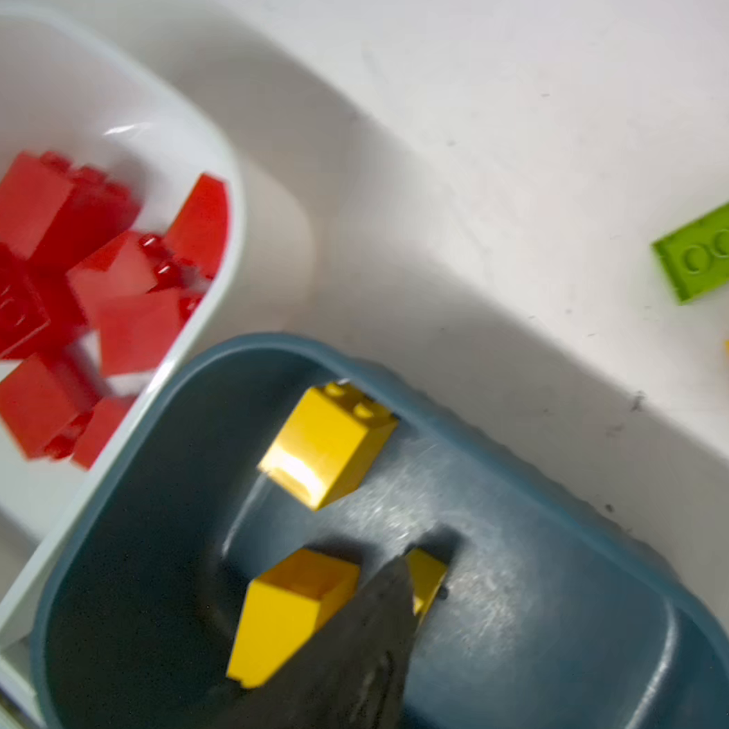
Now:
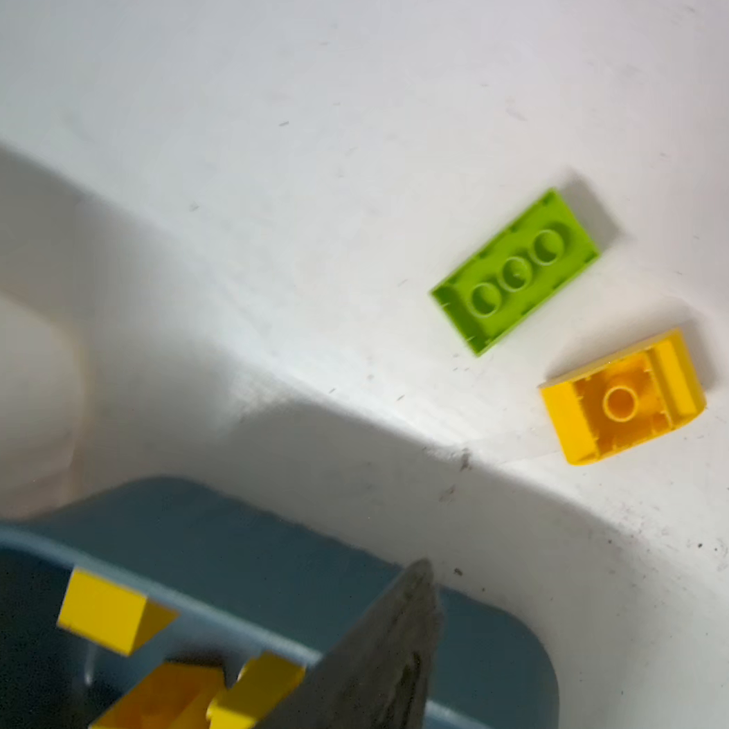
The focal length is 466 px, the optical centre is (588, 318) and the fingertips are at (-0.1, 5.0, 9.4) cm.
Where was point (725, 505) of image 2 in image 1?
out of view
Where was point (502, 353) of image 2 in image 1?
[692, 311]
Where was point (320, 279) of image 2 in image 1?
[544, 221]
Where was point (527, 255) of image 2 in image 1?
out of view
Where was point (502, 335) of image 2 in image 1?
[702, 293]
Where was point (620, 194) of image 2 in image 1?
out of view
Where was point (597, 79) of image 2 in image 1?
out of view
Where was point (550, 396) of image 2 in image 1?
out of view
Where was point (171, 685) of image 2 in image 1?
[312, 567]
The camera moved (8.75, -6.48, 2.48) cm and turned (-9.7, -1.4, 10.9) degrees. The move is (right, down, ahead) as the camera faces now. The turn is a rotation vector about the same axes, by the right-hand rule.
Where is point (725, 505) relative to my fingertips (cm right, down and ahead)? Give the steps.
Same point in image 1: out of view, so can't triangulate
Estimated depth ≈ 20.2 cm
Right of the camera ≈ 5.9 cm
Down from the camera ≈ 7.6 cm
Offset = (right, down, depth) - fingertips = (5.9, 7.6, 20.2) - (-0.1, 5.0, 9.4) = (6.0, 2.6, 10.8) cm
Would the fingertips close on that exact spot? no
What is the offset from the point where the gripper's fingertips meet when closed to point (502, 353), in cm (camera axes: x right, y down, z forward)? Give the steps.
Same point in image 1: (692, 311)
Lens distortion: small
Corrected for the turn = (692, 311) rotated by (9.7, 1.4, -10.9) degrees = (695, 210)
Disparity in x = 695 - 502 = 193 px
Pixels from centre = 695 - 588 = 107 px
Depth = (focal length × move right - pixels from centre × move ahead) / disparity = (466 × 8.75 - 107 × 2.48) / 193 = (4077.5 - 265.36) / 193 = 3812.14 / 193 = 19.8 cm
Right of the camera = (x - centre x) × depth / focal length = (502 - 588) × 19.8 / 466 = -3.7 cm
Down from the camera = (y - centre y) × depth / focal length = (353 - 318) × 19.8 / 466 = 1.5 cm
Offset = (right, down, depth) - fingertips = (-3.7, 1.5, 19.8) - (-0.1, 5.0, 9.4) = (-3.6, -3.5, 10.4) cm
Would the fingertips close on that exact spot? no
